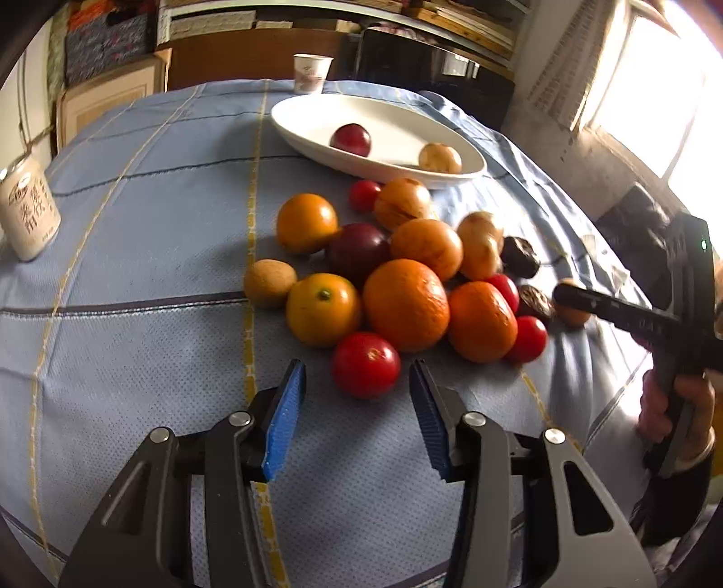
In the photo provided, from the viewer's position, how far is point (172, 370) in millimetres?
113

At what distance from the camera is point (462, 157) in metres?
0.307

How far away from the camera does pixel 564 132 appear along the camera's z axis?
0.992 metres

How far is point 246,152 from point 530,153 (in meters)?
1.692

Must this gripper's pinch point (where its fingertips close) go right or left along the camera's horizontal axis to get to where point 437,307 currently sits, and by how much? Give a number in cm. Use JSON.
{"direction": "right", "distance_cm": 3.6}

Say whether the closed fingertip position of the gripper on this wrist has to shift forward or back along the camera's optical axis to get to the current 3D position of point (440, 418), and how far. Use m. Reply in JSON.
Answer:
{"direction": "back", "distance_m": 0.056}

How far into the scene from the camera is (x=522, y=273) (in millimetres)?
207

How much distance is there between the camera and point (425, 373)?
96mm

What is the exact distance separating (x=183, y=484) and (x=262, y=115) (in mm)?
416

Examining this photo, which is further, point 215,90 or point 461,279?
point 215,90

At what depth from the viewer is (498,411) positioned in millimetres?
130

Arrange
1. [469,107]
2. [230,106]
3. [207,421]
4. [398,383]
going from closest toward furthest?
1. [207,421]
2. [398,383]
3. [230,106]
4. [469,107]

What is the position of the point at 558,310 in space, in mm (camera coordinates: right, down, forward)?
(166, 10, 186)

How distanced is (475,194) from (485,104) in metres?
1.434

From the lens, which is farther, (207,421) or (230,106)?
(230,106)

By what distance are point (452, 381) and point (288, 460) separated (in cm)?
9.1

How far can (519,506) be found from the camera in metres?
0.091

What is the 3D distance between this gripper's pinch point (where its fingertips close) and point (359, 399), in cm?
1.4

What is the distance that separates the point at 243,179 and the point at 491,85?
161.7cm

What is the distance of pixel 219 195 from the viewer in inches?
7.74

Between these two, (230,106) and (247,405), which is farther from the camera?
(230,106)

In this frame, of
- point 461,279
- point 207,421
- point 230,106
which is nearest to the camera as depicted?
point 207,421

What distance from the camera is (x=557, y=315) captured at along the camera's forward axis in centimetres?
19.0

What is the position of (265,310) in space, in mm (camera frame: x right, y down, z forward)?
(-50, 7, 145)

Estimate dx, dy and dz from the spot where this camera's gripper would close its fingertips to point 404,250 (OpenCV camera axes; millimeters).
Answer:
(24, -60, 11)

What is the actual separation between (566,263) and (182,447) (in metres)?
0.341

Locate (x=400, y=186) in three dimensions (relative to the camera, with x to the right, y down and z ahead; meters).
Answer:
(0.029, -0.077, 0.179)
